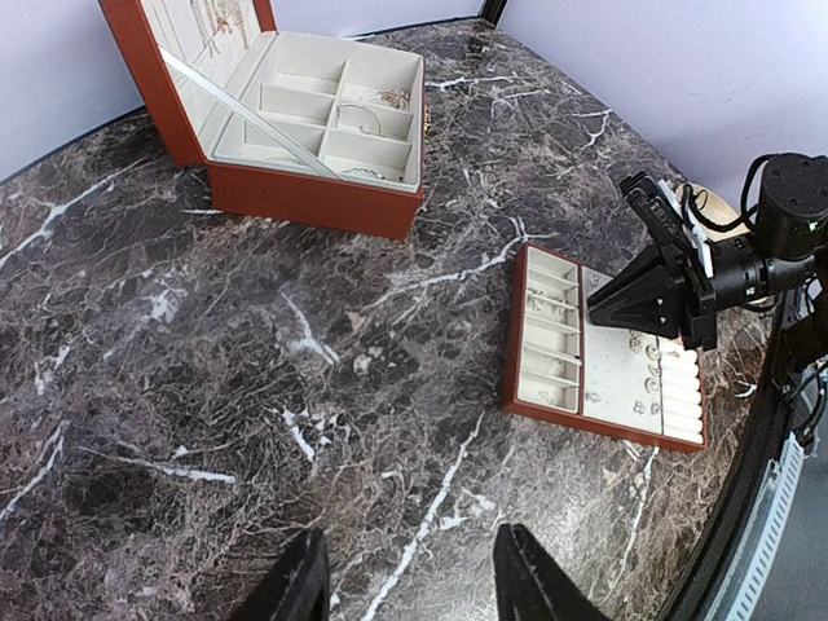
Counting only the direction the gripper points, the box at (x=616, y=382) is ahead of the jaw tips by 22.7 cm.
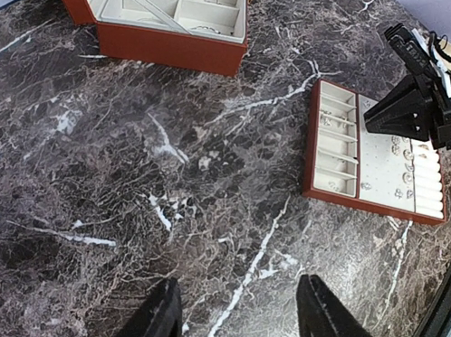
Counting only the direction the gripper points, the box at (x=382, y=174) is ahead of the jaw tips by 22.8 cm.
